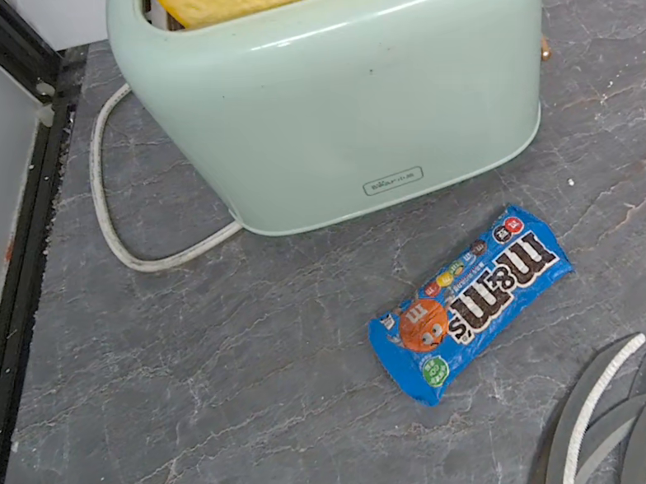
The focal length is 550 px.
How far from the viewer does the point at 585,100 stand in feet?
1.240

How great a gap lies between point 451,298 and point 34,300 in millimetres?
307

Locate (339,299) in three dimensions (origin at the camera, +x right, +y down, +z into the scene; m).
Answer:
(0.014, 0.034, 0.378)

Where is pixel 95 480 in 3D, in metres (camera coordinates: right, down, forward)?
(-0.121, 0.127, 0.382)

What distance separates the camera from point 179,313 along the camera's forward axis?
413mm

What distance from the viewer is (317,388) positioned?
359mm

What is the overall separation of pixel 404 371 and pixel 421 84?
0.156 m

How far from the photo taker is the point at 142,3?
0.293 metres

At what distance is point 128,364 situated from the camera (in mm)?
409

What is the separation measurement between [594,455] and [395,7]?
0.807 ft

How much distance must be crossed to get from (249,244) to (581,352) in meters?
0.235

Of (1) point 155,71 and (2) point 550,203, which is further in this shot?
(2) point 550,203

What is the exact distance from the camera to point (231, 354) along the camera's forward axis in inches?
15.26

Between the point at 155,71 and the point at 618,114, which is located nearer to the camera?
the point at 155,71

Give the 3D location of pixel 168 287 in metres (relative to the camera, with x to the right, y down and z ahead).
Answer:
(-0.096, 0.027, 0.424)

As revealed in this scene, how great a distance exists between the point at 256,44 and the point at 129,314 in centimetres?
22.3

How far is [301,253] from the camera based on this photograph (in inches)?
15.84

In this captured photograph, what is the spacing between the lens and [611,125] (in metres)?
0.364

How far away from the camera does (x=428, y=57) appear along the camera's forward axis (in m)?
0.273

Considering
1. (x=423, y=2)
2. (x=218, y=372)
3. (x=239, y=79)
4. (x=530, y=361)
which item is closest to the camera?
(x=423, y=2)

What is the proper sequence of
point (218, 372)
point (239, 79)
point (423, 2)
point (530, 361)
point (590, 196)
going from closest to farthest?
point (423, 2) < point (239, 79) < point (530, 361) < point (590, 196) < point (218, 372)

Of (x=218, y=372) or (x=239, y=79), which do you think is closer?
(x=239, y=79)

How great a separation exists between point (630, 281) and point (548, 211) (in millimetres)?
70
